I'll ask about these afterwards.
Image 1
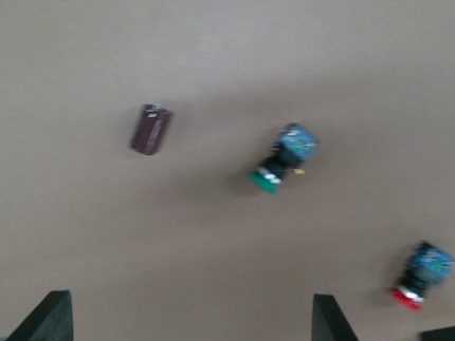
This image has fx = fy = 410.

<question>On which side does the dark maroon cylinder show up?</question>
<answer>left</answer>
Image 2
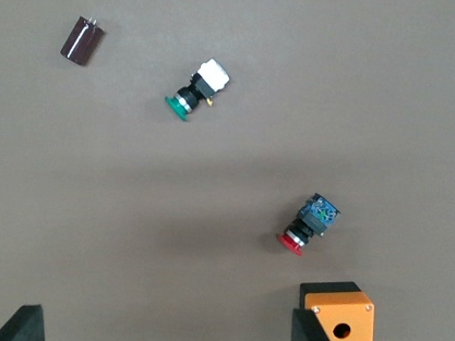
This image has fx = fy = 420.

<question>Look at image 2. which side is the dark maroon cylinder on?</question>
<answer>left</answer>
